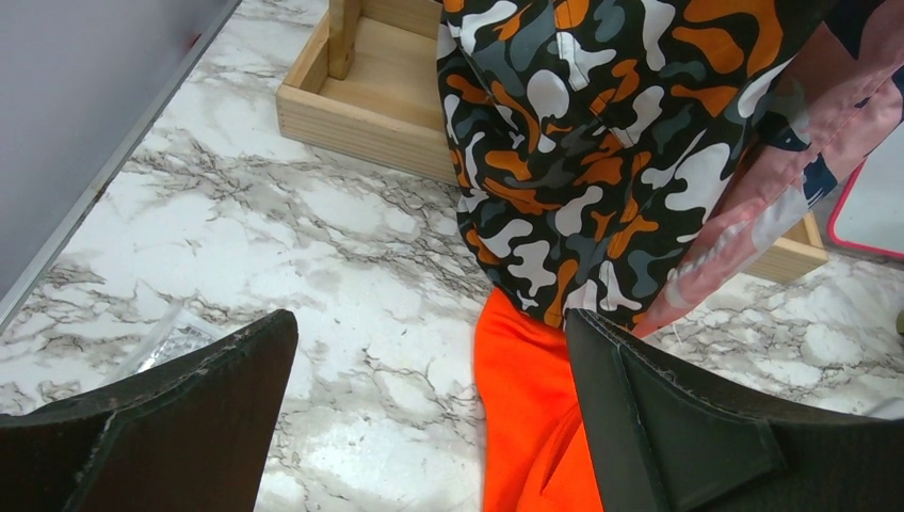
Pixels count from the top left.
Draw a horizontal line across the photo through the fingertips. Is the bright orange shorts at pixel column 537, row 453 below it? Yes.
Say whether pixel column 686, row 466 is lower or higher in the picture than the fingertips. In the picture, pixel column 686, row 466 appears lower than the fingertips.
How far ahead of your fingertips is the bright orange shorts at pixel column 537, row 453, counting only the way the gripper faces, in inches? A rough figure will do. 1 in along the approach axis.
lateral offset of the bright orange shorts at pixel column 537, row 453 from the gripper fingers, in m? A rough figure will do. Around 0.07 m to the right.
